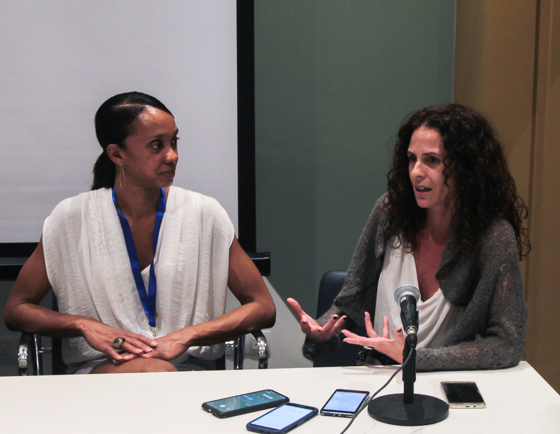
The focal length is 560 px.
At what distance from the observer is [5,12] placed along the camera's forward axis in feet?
7.82

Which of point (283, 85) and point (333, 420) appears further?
point (283, 85)

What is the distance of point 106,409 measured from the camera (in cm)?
119

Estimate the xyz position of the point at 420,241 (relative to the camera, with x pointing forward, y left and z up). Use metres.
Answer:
(1.81, -0.46, -0.08)

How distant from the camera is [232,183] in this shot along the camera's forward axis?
250 centimetres

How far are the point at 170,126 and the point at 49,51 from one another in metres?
0.75

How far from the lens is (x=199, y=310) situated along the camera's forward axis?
2.03 m

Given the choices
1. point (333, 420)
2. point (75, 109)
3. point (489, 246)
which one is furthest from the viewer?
point (75, 109)

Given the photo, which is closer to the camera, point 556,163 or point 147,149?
point 147,149

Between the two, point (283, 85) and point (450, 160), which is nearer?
point (450, 160)

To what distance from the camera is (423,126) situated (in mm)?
1709

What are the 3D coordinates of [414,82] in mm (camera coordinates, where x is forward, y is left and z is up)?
(2812, -679, 676)

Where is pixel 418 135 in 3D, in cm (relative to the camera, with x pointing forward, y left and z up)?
(170, -42, 25)

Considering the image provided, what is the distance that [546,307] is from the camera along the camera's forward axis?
2.55 meters

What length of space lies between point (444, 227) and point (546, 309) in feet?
3.63

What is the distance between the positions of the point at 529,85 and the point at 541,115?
145 mm

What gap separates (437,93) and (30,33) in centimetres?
192

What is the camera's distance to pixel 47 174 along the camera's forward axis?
2.42 m

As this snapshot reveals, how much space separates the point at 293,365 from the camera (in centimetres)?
273

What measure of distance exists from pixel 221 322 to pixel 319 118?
49.8 inches

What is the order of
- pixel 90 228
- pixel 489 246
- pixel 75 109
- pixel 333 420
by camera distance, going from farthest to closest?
pixel 75 109, pixel 90 228, pixel 489 246, pixel 333 420

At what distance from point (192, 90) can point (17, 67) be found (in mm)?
749

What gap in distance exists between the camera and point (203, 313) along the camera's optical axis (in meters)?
2.04
